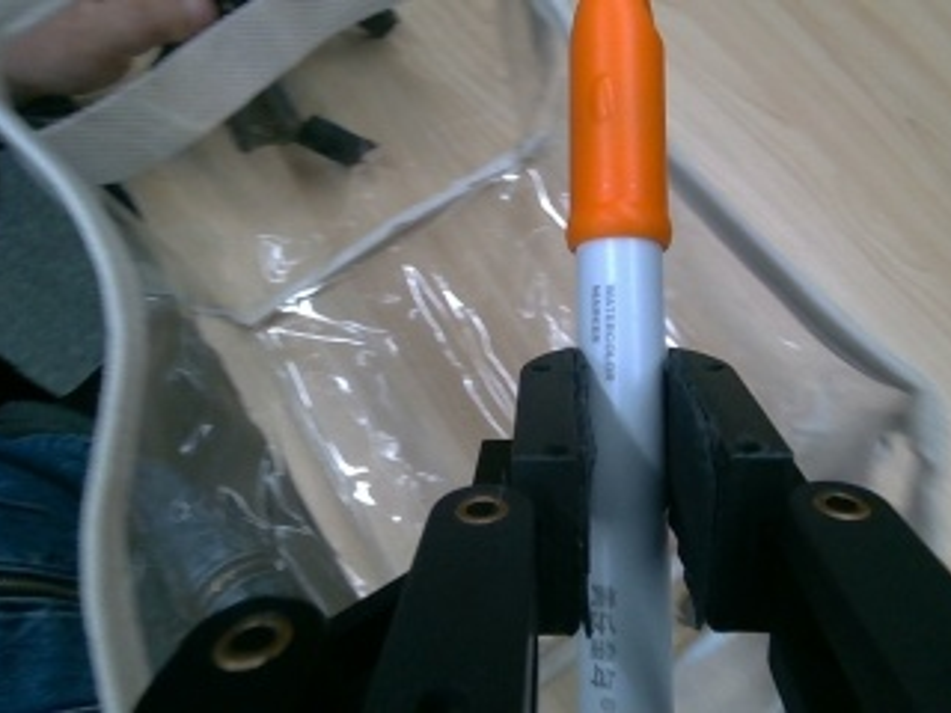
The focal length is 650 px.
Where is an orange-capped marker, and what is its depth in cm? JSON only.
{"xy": [616, 49], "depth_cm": 12.9}
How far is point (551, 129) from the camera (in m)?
0.395
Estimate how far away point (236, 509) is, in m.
0.356
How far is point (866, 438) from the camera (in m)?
0.337
